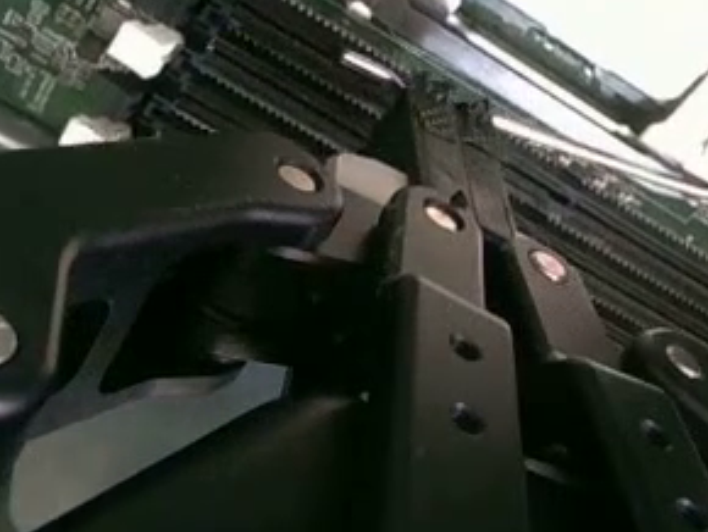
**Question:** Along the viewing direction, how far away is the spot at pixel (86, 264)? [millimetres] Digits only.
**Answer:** 86

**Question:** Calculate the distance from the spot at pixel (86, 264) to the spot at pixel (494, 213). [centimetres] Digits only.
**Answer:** 6.3

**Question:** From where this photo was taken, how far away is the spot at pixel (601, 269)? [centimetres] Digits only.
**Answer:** 18.8

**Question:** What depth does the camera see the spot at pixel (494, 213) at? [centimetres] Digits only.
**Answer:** 13.2

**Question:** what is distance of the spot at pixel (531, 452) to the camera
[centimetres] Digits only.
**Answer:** 10.1

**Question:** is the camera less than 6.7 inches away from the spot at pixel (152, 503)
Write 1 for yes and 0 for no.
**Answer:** 1

